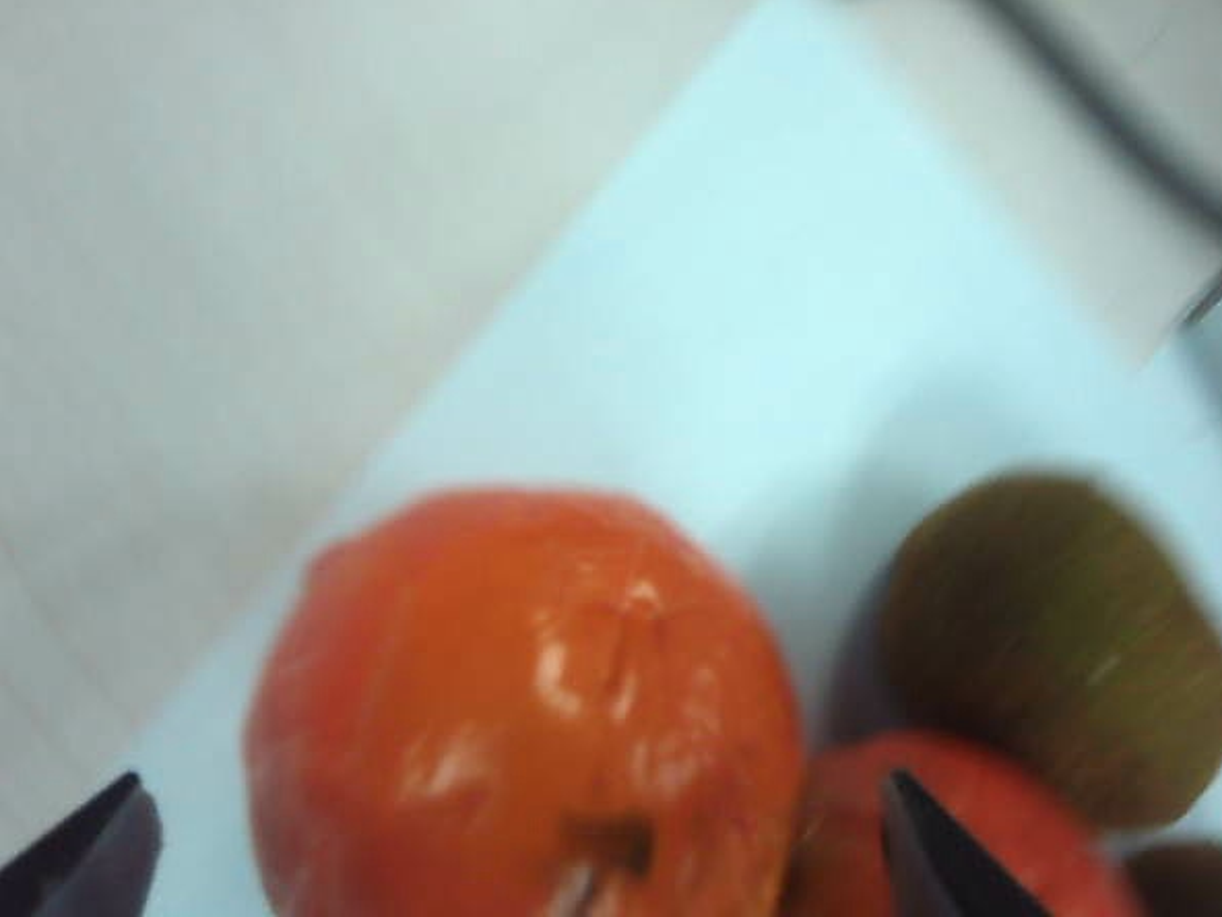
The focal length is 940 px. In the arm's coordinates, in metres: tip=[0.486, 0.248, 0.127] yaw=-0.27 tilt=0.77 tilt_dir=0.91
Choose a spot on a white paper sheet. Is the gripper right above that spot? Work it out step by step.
White paper sheet: at (791, 333)
Going straight down, the gripper lands at: (513, 780)
Error right in the image ≈ 0.077 m
Error up in the image ≈ 0.071 m
Image right, in the arm's axes = (cos(yaw), sin(yaw)) = (cos(-0.27), sin(-0.27)) = (0.964, -0.267)
Image up, in the arm's axes = (-sin(yaw), cos(yaw)) = (0.267, 0.964)
Move = error right × image right + error up × image up = 0.077 × (0.964, -0.267) + 0.071 × (0.267, 0.964) = (0.093, 0.048) m
New position = tip + move = (0.486, 0.248) + (0.093, 0.048) = (0.579, 0.296) m
Length of the move = √(0.093² + 0.048²) = 0.105 m
Lined up (within 0.02 m)? 0.105 ≥ 0.02, so no
